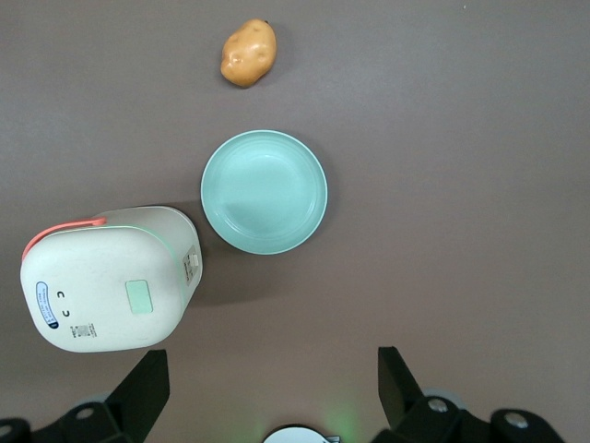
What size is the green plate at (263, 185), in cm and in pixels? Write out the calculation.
True span ≈ 19.9 cm
Edge pixels: (201, 192), (326, 192)
Apparent span = 326 - 201 = 125 px
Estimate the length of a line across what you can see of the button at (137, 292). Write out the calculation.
True span ≈ 4.2 cm
Edge pixels: (135, 280), (142, 313)
Apparent span = √((142 - 135)² + (313 - 280)²) = 34 px
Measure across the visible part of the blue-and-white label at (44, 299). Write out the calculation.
True span ≈ 6.1 cm
Edge pixels: (39, 281), (52, 328)
Apparent span = √((52 - 39)² + (328 - 281)²) = 49 px
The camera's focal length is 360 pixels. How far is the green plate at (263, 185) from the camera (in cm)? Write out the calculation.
Depth = focal length × true span / apparent span = 360 × 19.9 / 125 = 57.3 cm
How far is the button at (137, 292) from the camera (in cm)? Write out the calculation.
Depth = focal length × true span / apparent span = 360 × 4.2 / 34 = 44.5 cm
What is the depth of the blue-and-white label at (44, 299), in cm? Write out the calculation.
Depth = focal length × true span / apparent span = 360 × 6.1 / 49 = 44.8 cm
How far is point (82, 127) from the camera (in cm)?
55.4
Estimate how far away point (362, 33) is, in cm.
52.5
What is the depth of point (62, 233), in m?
0.43
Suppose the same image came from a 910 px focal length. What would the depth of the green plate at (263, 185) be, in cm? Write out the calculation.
Depth = focal length × true span / apparent span = 910 × 19.9 / 125 = 144.9 cm
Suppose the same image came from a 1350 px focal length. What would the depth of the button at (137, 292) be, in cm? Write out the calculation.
Depth = focal length × true span / apparent span = 1350 × 4.2 / 34 = 166.8 cm
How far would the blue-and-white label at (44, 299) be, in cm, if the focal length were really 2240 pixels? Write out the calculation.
Depth = focal length × true span / apparent span = 2240 × 6.1 / 49 = 278.9 cm
